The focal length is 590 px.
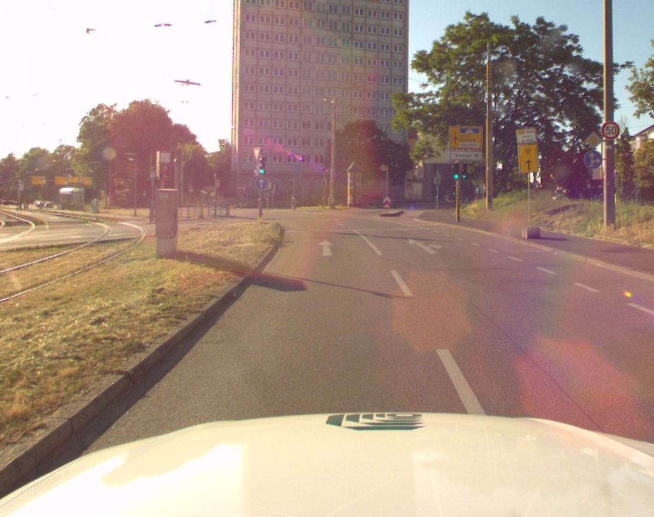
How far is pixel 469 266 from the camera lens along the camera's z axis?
12008 mm

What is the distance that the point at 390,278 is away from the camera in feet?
35.3

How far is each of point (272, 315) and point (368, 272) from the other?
409 centimetres

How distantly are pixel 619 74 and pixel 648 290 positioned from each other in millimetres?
47544

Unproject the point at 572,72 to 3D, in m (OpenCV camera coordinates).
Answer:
(21.99, -16.39, 49.37)

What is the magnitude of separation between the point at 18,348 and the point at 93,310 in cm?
188

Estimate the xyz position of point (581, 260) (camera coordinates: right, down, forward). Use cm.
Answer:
(563, 5, 1260)

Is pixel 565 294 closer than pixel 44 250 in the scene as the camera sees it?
Yes

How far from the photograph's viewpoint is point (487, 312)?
7564 mm

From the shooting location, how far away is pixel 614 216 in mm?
18938

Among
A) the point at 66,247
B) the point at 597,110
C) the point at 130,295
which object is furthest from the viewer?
the point at 597,110

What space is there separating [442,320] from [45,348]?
14.0 feet

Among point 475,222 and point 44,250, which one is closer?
point 44,250

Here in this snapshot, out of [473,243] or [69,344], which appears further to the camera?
[473,243]

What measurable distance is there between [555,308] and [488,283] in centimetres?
219

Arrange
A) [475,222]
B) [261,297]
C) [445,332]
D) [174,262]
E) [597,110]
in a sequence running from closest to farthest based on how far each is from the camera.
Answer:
[445,332] < [261,297] < [174,262] < [475,222] < [597,110]

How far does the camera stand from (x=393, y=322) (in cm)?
712

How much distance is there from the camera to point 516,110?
169 feet

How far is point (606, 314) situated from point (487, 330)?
1.82 m

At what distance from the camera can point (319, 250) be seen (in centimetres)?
1615

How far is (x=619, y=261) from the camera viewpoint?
1166 cm

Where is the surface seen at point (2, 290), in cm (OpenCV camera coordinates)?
(-523, 46, 1002)

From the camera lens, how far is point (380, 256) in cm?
1435
